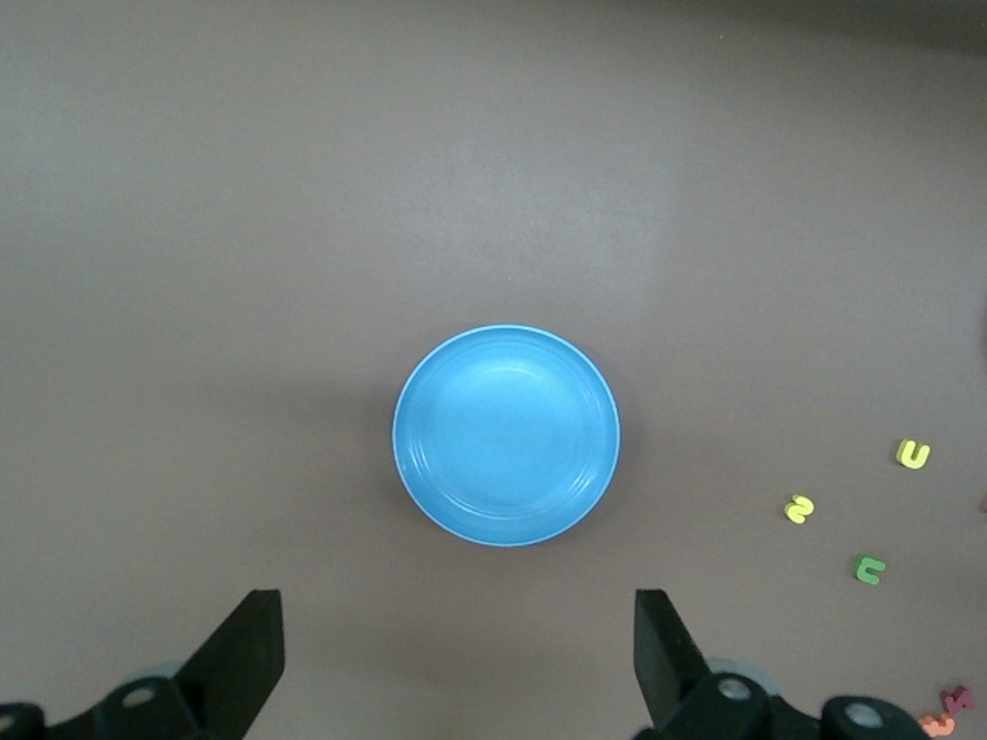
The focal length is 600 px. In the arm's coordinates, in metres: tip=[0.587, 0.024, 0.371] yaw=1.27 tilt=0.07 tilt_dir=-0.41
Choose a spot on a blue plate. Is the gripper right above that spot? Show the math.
Blue plate: at (505, 417)
Where the gripper would land: (489, 382)
Error right in the image ≈ 0.013 m
Error up in the image ≈ -0.032 m
Image right, in the arm's axes = (cos(yaw), sin(yaw)) = (cos(1.27), sin(1.27)) = (0.296, 0.955)
Image up, in the arm's axes = (-sin(yaw), cos(yaw)) = (-0.955, 0.296)
Move = error right × image right + error up × image up = 0.013 × (0.296, 0.955) + (-0.032) × (-0.955, 0.296) = (0.034, 0.003) m
New position = tip + move = (0.587, 0.024) + (0.034, 0.003) = (0.621, 0.027) m
Distance to move = √(0.034² + 0.003²) = 0.034 m
Lined up (within 0.02 m)? 0.034 ≥ 0.02, so no
